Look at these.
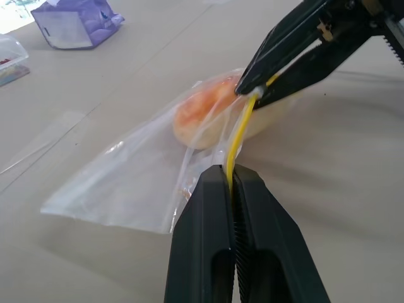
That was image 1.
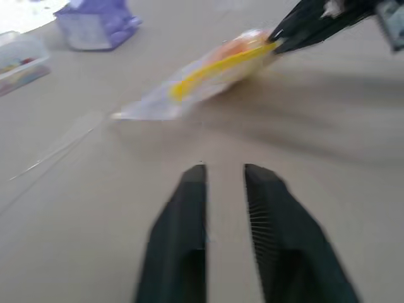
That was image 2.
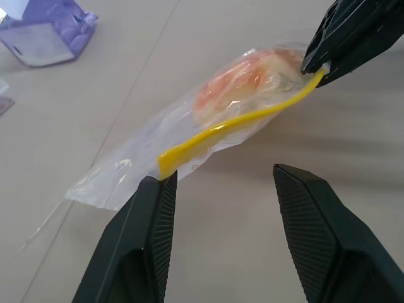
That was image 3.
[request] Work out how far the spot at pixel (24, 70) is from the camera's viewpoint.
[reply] 36.8 cm.
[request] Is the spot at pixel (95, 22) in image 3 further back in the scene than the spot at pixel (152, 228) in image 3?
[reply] Yes.
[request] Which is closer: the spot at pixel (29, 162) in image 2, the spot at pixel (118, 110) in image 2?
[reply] The spot at pixel (29, 162) in image 2.
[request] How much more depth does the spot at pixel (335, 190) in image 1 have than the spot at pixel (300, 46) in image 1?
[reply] 2.8 cm.
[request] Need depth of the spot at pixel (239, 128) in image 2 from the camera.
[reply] 23.4 cm.
